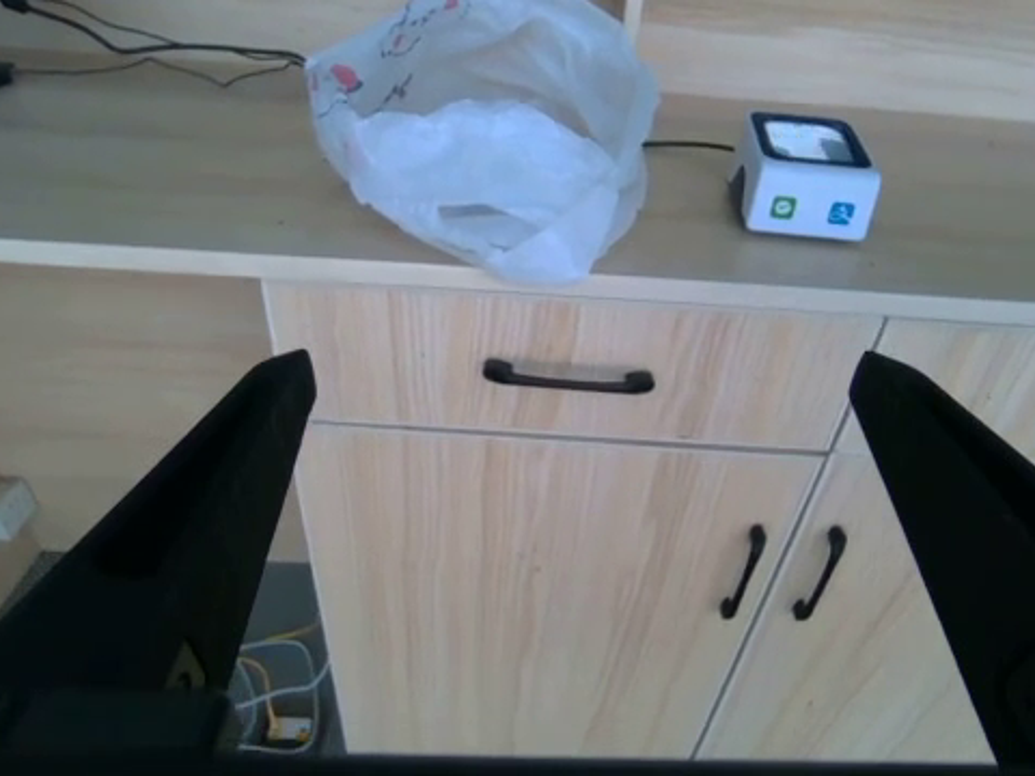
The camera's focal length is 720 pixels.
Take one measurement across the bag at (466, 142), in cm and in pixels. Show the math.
Real size ≈ 22.1 cm
Edge pixels: (320, 142), (641, 142)
Size in pixels = 641 - 320 = 321 px
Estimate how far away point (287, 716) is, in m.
1.193
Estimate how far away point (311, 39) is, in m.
0.837
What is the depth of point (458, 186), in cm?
44.1
